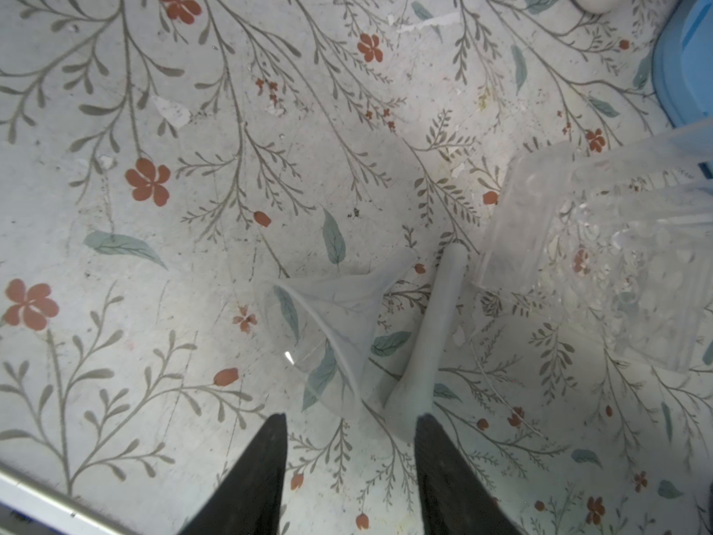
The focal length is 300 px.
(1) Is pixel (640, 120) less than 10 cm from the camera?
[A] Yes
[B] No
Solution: B
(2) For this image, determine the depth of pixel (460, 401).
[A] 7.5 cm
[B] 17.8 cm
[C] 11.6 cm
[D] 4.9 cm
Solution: B
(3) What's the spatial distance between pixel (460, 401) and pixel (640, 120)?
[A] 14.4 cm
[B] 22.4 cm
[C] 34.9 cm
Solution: B
